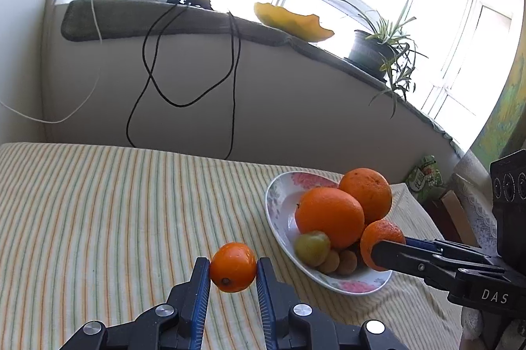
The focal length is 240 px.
Q1. Test: the small orange fruit at pixel (232, 266) width greater than 5 centimetres? Yes or no?
A1. no

Q2. Could you estimate how far the bigger orange at pixel (367, 185) is from the camera? Answer in cm. Just the number.
A2. 24.3

Q3. whats closer to the camera the striped cloth or the small orange fruit at pixel (232, 266)
A3. small orange fruit

